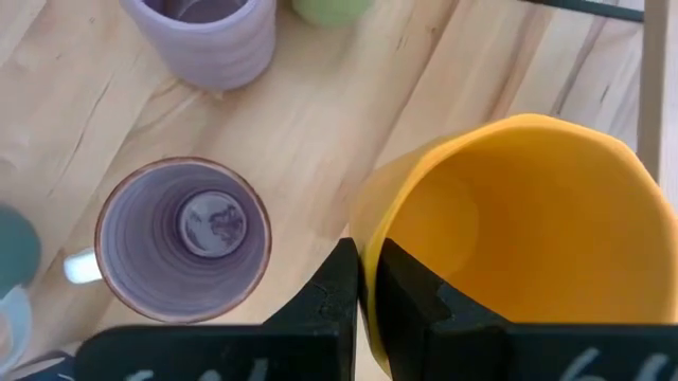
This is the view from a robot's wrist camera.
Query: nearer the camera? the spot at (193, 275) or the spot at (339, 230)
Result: spot at (193, 275)
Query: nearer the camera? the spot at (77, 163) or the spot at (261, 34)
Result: spot at (261, 34)
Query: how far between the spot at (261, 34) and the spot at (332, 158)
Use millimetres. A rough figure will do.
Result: 117
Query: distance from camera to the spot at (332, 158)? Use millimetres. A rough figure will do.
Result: 295
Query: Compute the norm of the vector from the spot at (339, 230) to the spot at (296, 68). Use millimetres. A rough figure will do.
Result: 142
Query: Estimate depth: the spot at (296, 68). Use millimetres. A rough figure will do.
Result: 287
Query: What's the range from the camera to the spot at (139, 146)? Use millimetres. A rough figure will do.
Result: 261
